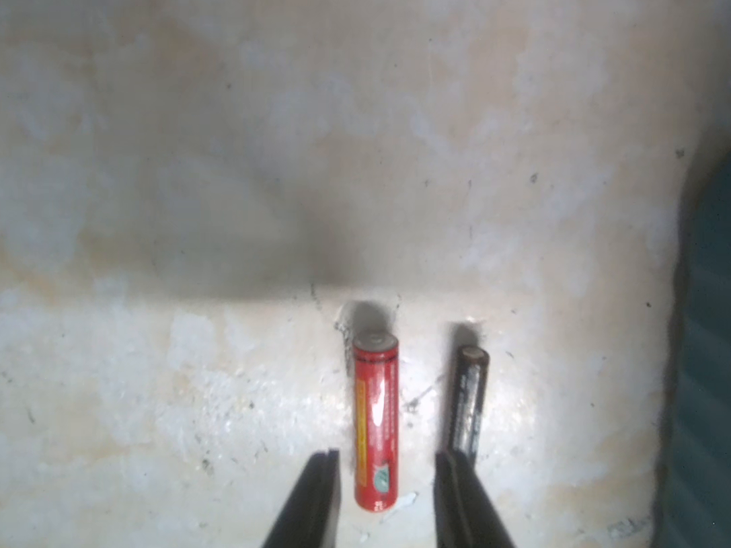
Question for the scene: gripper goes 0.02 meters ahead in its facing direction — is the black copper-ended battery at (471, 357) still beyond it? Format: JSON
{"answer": true}
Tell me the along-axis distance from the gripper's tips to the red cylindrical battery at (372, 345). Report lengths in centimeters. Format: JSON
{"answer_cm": 3.4}
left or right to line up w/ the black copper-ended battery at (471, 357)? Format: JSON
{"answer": "right"}
